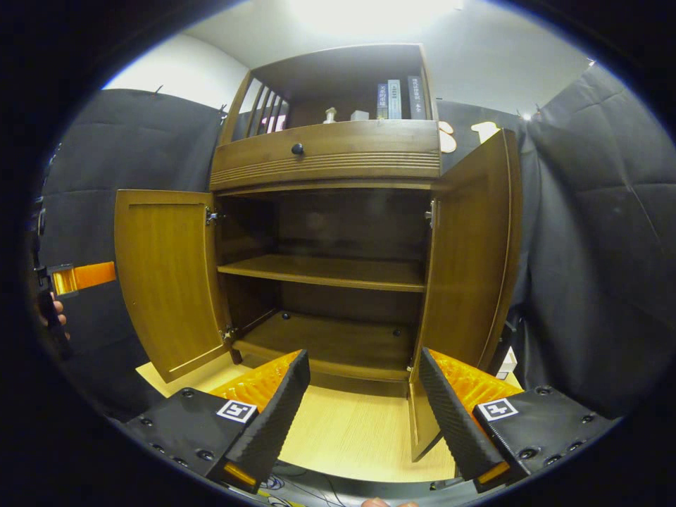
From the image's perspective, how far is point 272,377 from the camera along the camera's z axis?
0.356 feet

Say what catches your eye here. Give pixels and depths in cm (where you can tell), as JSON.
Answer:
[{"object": "shoe cabinet", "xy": [327, 158], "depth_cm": 41.4}, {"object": "cloth wall", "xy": [609, 246]}]

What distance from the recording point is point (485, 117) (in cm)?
80.2

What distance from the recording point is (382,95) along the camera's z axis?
0.49m

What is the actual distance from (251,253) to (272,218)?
0.614ft

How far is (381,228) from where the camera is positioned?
751 millimetres

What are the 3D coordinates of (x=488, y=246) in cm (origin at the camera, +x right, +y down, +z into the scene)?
(12.2, -0.7, 15.4)

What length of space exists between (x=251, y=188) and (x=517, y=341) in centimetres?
126.6

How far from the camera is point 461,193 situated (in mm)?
220

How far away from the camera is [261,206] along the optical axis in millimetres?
755

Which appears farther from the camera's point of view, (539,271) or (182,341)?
(539,271)

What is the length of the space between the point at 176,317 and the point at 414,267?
0.65 meters

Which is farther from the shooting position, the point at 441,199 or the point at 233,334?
the point at 233,334

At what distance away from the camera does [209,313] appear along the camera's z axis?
53.2 centimetres

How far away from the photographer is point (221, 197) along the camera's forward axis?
54.7 cm

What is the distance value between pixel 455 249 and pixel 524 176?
3.226ft

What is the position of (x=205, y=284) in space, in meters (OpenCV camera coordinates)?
(-0.358, 0.091, 0.525)

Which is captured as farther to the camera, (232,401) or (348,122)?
(348,122)
